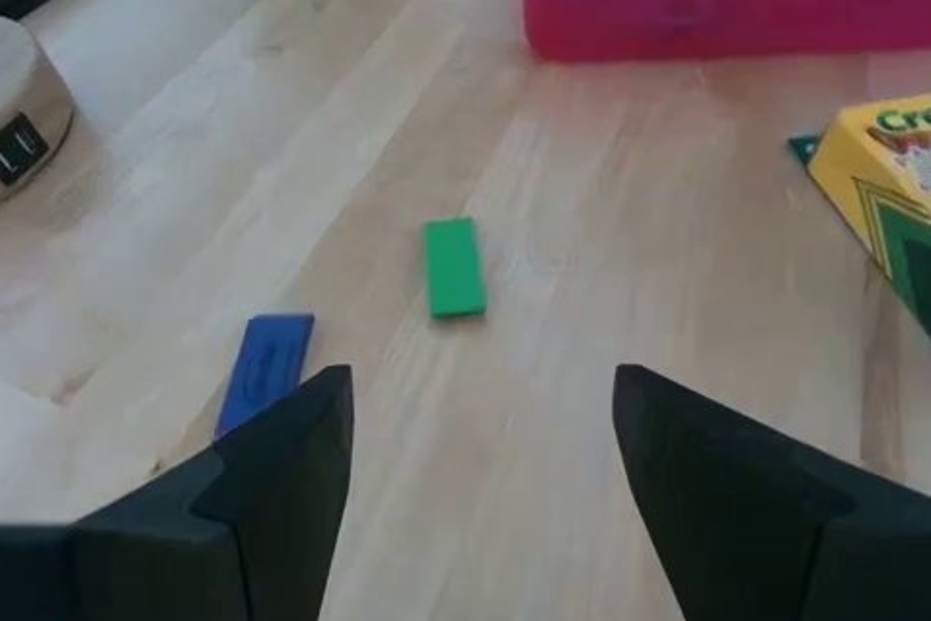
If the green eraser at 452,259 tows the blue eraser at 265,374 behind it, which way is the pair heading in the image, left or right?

right

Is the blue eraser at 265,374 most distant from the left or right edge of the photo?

right

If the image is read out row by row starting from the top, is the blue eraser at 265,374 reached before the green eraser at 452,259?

no

